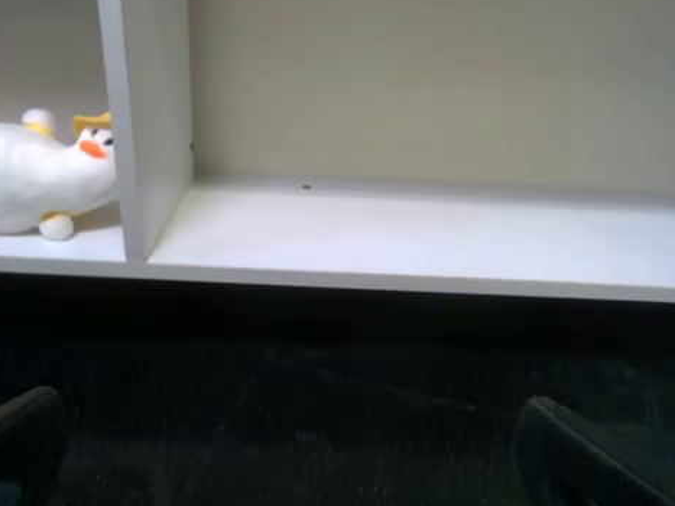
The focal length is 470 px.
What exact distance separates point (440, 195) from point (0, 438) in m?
0.416

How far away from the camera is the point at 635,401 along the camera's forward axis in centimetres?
36.3

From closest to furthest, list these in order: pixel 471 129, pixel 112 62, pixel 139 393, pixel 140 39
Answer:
pixel 112 62
pixel 140 39
pixel 139 393
pixel 471 129

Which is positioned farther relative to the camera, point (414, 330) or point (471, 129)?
point (471, 129)

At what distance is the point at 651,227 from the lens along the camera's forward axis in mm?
422

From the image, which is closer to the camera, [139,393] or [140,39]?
[140,39]

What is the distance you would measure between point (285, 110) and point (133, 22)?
192 millimetres

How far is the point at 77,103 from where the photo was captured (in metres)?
0.402

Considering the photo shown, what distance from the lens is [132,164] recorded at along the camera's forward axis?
0.273m

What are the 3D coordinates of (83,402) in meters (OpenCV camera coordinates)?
(-0.174, 0.102, 0.306)

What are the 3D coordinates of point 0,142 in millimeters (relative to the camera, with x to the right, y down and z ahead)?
(-215, -71, 281)

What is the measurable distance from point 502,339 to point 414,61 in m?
0.256

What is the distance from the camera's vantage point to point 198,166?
0.458 m

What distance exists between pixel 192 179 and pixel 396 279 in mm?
232

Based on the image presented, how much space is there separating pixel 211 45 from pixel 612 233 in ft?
1.223

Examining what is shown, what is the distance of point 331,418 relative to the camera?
1.046 feet

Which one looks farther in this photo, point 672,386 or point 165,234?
point 672,386

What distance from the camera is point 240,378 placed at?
0.344 meters

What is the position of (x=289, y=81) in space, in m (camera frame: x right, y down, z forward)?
(-0.045, -0.157, 0.432)

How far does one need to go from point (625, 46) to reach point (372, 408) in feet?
1.265

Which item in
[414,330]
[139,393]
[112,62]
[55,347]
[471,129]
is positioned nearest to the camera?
[112,62]

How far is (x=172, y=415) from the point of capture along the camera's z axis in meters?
0.306

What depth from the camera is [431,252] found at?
0.345 metres
